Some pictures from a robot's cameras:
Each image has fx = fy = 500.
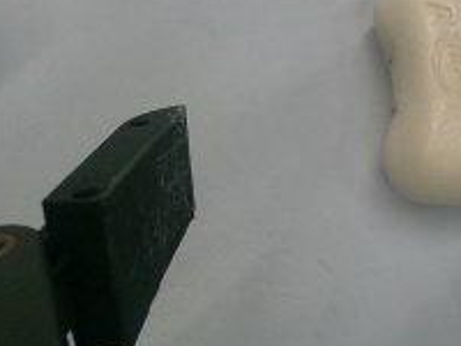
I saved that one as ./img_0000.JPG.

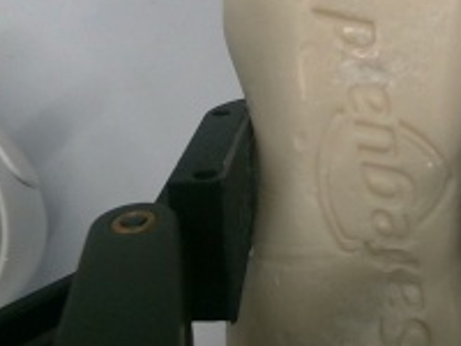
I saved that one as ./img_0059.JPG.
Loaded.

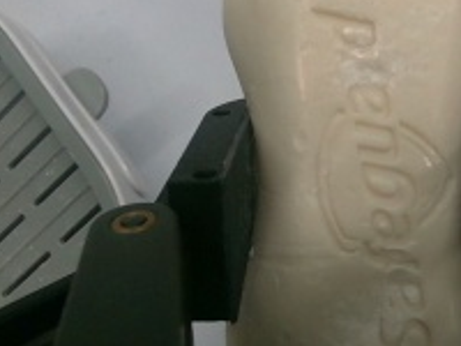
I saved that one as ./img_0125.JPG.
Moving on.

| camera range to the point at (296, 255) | 8 centimeters. |
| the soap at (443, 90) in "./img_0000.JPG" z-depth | 17 centimeters. |
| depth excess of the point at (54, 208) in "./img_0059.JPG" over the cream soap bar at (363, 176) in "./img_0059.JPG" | 15 centimeters. |
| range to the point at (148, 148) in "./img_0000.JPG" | 9 centimeters. |
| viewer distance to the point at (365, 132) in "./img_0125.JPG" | 7 centimeters. |
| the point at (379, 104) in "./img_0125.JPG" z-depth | 7 centimeters. |
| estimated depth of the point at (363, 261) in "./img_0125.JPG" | 7 centimeters. |
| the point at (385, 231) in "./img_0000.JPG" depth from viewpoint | 19 centimeters. |
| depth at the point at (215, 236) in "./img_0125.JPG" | 7 centimeters. |
